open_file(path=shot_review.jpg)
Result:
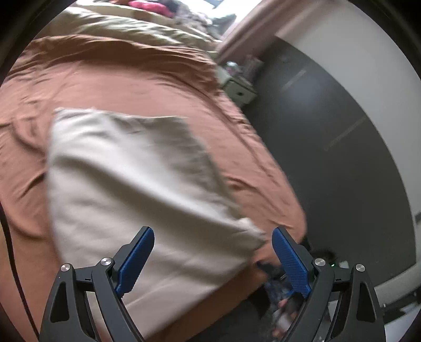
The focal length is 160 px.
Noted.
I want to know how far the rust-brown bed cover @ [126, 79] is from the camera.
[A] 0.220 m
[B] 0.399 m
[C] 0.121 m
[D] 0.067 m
[B]

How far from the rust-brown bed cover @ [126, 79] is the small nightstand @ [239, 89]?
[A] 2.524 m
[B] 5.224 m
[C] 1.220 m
[C]

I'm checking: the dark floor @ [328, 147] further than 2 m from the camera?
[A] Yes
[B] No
[B]

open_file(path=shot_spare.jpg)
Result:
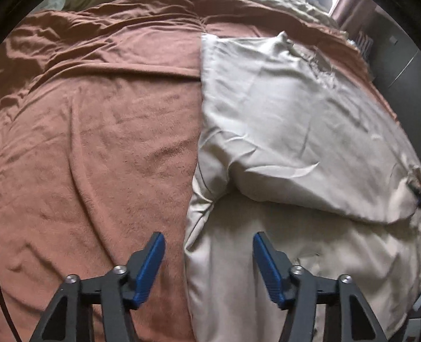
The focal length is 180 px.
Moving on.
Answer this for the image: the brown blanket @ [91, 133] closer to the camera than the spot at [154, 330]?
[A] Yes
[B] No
[B]

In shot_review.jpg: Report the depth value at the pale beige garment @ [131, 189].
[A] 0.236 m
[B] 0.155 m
[A]

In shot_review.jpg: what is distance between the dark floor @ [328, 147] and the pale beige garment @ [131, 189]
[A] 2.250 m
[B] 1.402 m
[B]

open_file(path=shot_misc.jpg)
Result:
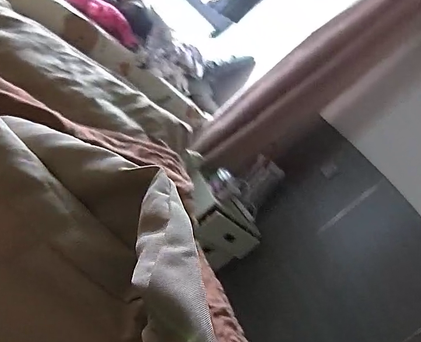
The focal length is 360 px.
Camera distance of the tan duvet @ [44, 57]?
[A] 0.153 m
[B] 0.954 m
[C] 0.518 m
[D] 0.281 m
[B]

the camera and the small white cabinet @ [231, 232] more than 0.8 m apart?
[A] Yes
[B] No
[A]

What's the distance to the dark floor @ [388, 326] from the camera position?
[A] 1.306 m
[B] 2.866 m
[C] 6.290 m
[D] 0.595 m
[A]

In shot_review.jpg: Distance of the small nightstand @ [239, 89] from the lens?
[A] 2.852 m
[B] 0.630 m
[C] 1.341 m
[C]

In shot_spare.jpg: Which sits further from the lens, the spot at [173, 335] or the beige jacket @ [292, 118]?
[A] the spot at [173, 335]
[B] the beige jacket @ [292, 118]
[B]

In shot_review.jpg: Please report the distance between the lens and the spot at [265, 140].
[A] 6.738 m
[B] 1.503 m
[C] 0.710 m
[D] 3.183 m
[B]

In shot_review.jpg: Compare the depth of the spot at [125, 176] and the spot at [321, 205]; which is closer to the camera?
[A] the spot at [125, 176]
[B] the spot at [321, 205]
[A]

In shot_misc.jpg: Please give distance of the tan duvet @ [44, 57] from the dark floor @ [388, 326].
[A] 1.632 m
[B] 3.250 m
[A]

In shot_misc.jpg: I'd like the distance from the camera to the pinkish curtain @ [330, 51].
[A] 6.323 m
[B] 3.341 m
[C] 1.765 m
[C]

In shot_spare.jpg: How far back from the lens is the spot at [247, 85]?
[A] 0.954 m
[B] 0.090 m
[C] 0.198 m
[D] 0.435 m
[C]

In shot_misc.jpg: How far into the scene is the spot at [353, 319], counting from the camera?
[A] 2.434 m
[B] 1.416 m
[B]

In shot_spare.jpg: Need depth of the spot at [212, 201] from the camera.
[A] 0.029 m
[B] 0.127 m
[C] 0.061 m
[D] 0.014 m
[B]

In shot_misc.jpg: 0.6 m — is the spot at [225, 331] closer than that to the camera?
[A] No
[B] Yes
[A]

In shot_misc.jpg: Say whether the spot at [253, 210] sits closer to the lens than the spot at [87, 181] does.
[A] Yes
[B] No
[B]

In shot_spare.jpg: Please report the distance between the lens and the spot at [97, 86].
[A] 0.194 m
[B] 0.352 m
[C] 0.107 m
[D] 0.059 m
[A]

